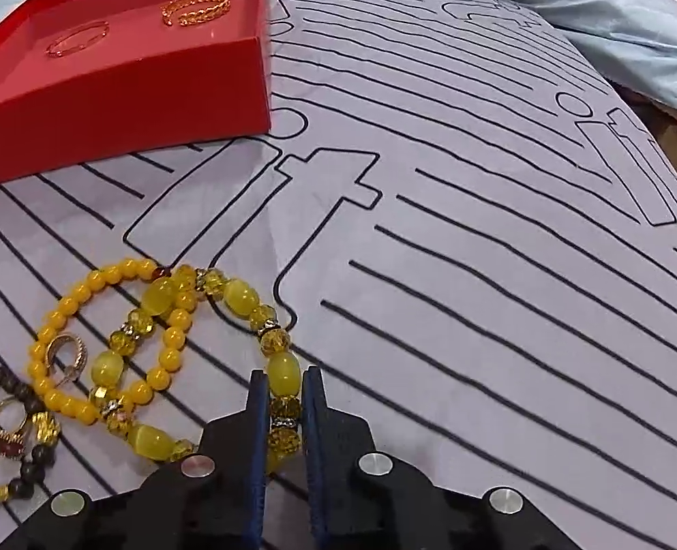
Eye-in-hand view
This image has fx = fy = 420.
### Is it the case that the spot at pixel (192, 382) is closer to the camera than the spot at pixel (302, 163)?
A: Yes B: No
A: Yes

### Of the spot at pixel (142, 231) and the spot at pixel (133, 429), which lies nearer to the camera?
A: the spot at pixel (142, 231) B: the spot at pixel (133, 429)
B: the spot at pixel (133, 429)

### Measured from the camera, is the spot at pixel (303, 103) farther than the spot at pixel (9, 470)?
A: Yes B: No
A: Yes

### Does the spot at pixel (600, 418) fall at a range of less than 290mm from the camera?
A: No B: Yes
B: Yes

